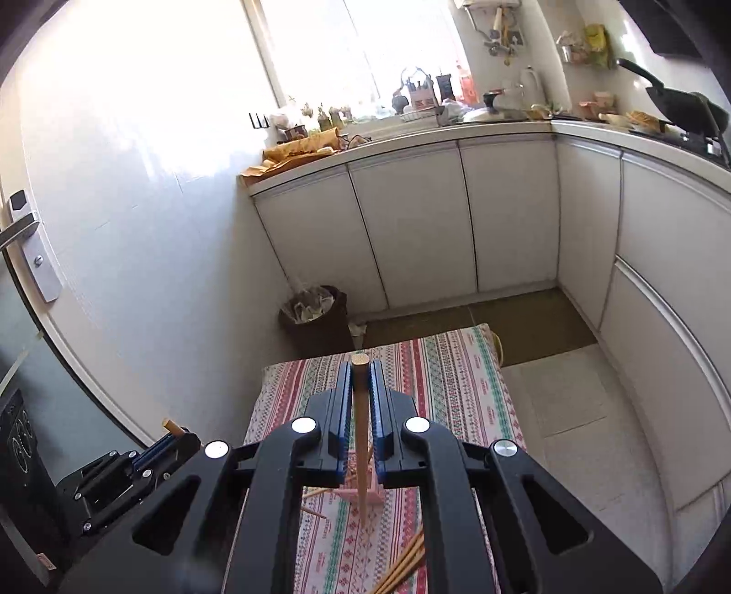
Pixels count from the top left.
depth difference (pixel (x=261, y=350) farther than pixel (x=382, y=457)): 85.7 centimetres
pixel (x=261, y=350) to pixel (x=408, y=284) straight line: 63.7 centimetres
depth order pixel (x=481, y=437) vs pixel (x=444, y=455) - farther: pixel (x=481, y=437)
distance between pixel (x=382, y=457) and pixel (x=140, y=378): 61.2 centimetres
pixel (x=140, y=378) or pixel (x=408, y=284) in front: pixel (x=140, y=378)
estimated depth of pixel (x=268, y=285): 104.2 centimetres
